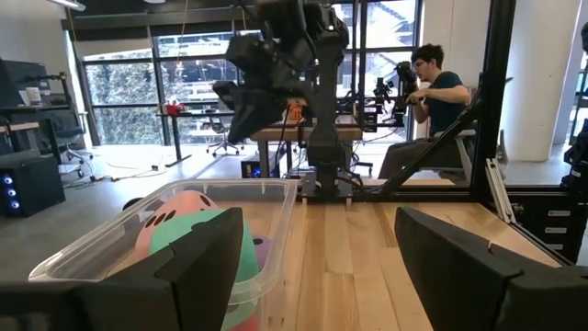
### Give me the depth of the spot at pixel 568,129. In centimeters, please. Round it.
372 centimeters, roughly.

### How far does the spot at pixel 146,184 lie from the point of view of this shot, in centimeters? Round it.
364 centimeters or so.

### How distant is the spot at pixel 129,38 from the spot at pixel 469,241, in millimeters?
Roughly 5229 millimeters.

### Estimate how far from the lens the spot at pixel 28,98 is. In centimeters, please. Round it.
Roughly 342 centimeters.

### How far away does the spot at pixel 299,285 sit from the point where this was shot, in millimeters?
Estimated at 430 millimeters.

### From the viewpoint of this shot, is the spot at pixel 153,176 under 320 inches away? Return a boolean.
true

